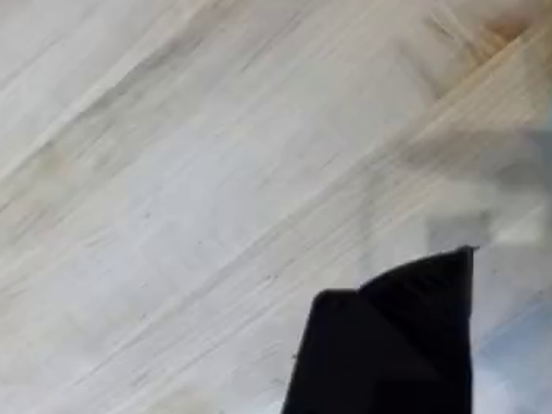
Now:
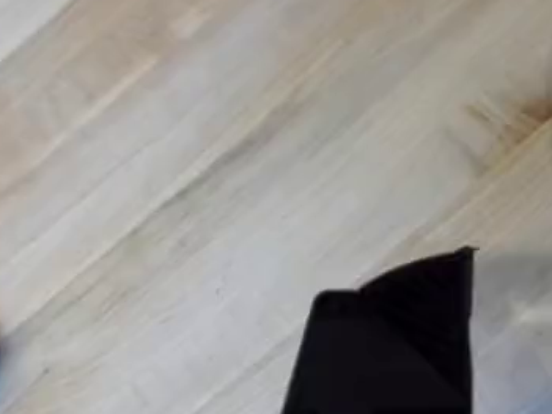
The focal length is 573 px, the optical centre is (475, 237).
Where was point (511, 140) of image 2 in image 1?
[473, 61]
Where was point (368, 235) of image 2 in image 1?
[313, 160]
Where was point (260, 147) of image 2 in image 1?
[187, 52]
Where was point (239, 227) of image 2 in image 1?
[169, 145]
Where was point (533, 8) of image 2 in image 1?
out of view
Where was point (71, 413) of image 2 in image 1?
out of view
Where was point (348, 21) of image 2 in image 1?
out of view
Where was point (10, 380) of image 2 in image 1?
out of view
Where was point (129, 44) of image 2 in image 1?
out of view
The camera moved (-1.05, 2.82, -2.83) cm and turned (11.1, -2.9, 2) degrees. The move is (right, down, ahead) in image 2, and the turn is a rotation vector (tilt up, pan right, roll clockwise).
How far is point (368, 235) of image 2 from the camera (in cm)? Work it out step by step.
Match in image 1: (313, 160)
Lens distortion: small
Without the rotation = (313, 160) rotated by (-11.1, 2.9, -2) degrees = (344, 277)
Parallax in y = 277 - 235 = 42 px
Pixels from centre = 277 - 237 = 40 px
Depth = (focal length * move down - pixels from centre * move ahead) / parallax = (573 * 2.82 - 40 * (-2.83)) / 42 = (1615.86 - (-113.2)) / 42 = 1729.06 / 42 = 41.2 cm
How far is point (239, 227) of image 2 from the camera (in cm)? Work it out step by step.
Match in image 1: (169, 145)
Lens distortion: small
Without the rotation = (169, 145) rotated by (-11.1, 2.9, -2) degrees = (207, 268)
Parallax in y = 268 - 227 = 41 px
Pixels from centre = 268 - 237 = 31 px
Depth = (focal length * move down - pixels from centre * move ahead) / parallax = (573 * 2.82 - 31 * (-2.83)) / 41 = (1615.86 - (-87.73)) / 41 = 1703.59 / 41 = 41.6 cm
